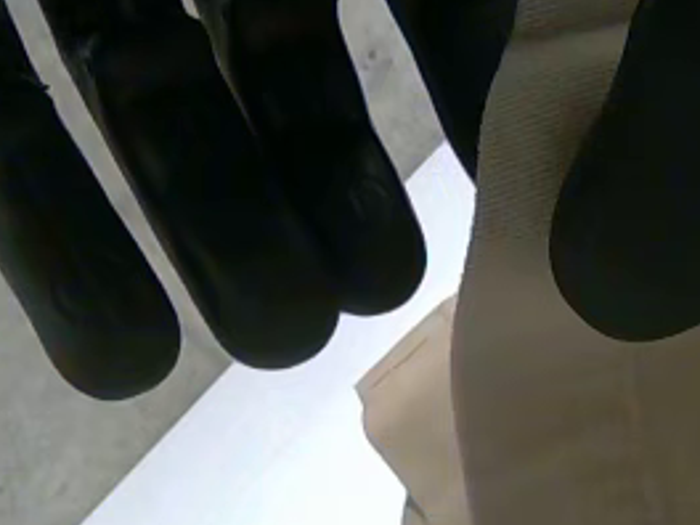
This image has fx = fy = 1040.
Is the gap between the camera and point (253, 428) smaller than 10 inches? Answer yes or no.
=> no
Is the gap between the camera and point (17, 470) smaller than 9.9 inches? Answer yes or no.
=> no
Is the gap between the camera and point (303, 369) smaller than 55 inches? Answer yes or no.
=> yes
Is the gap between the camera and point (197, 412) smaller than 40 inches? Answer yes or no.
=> yes
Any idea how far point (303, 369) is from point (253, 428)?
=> 1.7 inches
